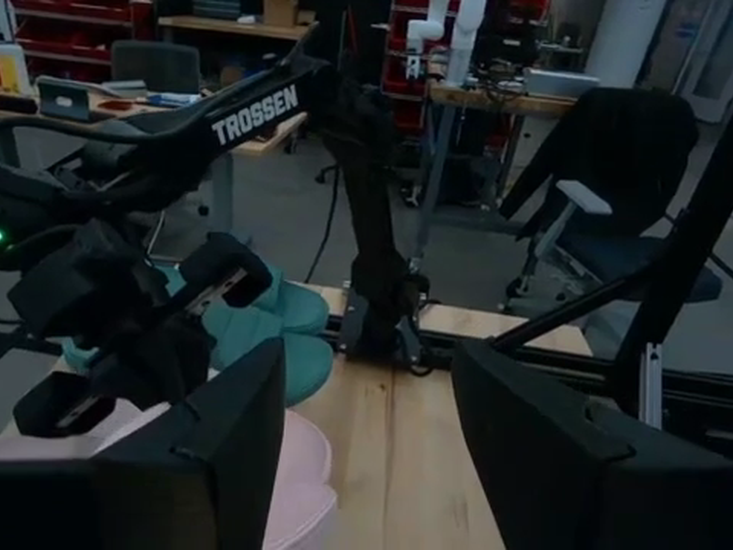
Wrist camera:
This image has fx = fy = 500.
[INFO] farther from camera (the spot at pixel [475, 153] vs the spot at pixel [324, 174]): the spot at pixel [324, 174]
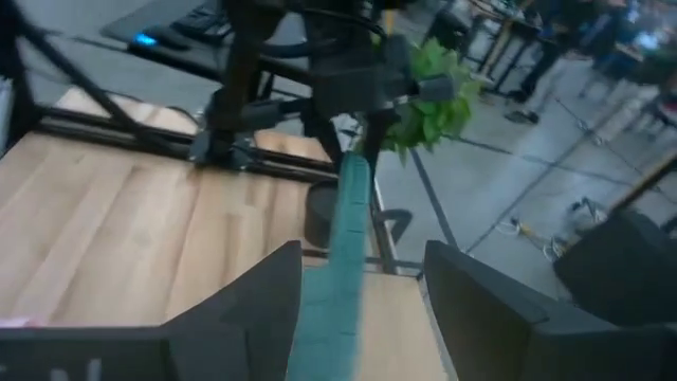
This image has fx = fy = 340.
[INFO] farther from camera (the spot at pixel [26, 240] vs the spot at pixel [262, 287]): the spot at pixel [26, 240]
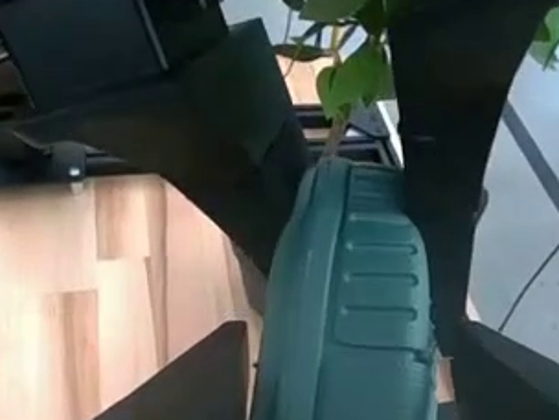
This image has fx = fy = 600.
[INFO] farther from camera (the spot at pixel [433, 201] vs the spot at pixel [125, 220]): the spot at pixel [125, 220]
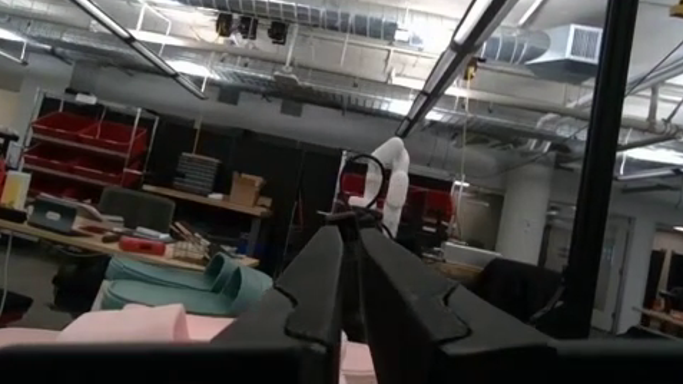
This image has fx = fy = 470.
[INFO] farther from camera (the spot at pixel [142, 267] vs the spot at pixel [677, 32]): the spot at pixel [677, 32]
